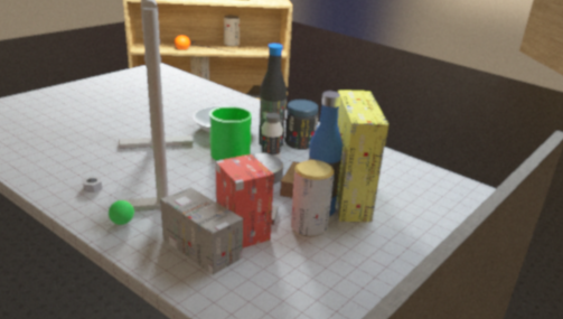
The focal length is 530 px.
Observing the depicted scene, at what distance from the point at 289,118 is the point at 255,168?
367 millimetres

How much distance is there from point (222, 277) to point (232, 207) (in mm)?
111

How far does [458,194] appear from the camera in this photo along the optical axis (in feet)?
3.592

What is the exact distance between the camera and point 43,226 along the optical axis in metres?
2.513

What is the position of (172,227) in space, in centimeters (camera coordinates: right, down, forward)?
(-17.5, 11.1, 86.8)

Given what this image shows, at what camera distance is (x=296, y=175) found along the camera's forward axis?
896 mm

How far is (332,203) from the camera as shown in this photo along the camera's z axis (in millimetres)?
984

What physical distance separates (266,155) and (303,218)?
25.4 cm

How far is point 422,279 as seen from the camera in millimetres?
593

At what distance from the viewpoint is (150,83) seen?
88.2 centimetres

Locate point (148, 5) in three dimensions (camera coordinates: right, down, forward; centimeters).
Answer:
(-20.2, -23.4, 83.5)

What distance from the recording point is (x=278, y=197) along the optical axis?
1045 mm

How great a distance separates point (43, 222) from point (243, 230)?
1.236 ft

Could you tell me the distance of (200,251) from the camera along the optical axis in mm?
828

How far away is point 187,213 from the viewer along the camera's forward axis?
0.835 metres

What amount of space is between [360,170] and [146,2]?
1.446 ft

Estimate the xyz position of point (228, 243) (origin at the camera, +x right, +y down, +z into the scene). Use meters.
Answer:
(-0.081, 0.131, 0.827)
